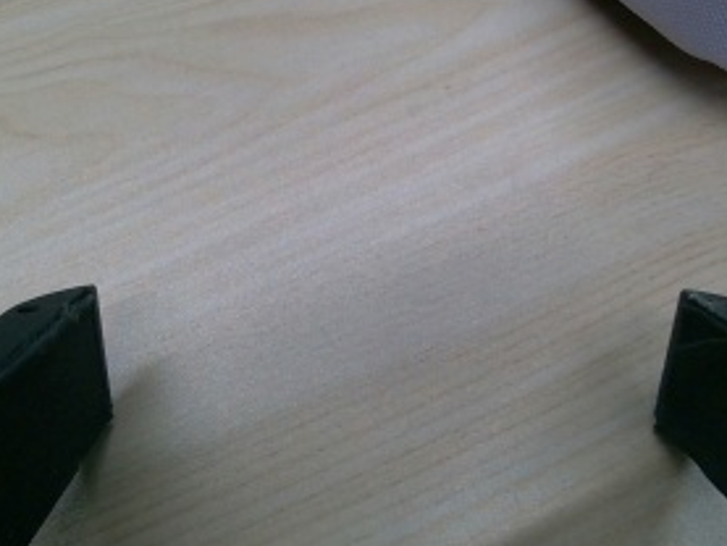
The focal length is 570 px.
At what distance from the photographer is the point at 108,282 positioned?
109 mm

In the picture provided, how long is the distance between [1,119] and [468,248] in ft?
0.355

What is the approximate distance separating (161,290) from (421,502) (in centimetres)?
6.2

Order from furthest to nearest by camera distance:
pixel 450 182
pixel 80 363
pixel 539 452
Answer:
pixel 450 182, pixel 539 452, pixel 80 363

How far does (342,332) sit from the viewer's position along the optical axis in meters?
0.107

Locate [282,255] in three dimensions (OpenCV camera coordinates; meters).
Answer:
(-0.016, -0.003, 0.113)

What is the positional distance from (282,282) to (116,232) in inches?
1.42

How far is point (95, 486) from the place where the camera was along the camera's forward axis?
9.3 cm

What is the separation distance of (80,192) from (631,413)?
4.59 inches

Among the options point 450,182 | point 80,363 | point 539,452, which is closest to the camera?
point 80,363

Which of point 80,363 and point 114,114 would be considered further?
point 114,114

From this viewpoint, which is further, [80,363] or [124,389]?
[124,389]

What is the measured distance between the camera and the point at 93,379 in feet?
0.261

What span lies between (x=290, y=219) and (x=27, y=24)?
0.089 meters

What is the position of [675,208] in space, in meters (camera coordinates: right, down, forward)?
(0.065, -0.013, 0.123)

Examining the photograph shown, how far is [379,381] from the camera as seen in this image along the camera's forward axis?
10.3 cm

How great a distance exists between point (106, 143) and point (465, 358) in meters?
0.090

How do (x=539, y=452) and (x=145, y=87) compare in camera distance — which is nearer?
(x=539, y=452)

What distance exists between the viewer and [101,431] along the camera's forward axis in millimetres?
92

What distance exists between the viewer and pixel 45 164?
0.121m

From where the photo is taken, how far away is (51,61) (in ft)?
0.437

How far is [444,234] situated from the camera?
11.7cm

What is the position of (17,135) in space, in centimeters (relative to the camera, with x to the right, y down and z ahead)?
(-7.8, -3.1, 12.4)
